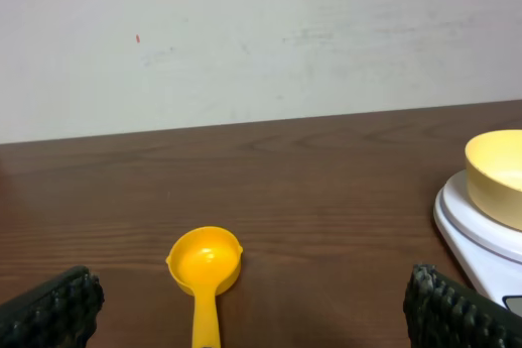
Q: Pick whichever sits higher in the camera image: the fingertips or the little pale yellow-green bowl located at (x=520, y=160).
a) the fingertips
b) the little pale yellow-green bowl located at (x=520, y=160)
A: b
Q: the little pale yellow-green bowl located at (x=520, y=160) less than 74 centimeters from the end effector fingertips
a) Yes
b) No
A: a
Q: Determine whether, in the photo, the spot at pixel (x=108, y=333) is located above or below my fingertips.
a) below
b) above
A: a
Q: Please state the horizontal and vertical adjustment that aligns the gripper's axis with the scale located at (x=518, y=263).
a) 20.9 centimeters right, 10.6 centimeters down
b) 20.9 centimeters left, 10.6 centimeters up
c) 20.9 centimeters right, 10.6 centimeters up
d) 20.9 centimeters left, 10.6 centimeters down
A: a
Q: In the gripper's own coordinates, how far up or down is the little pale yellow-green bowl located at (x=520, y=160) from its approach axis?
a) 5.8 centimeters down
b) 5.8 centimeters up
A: a
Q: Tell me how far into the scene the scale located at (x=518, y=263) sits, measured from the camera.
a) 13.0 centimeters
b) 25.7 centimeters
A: b
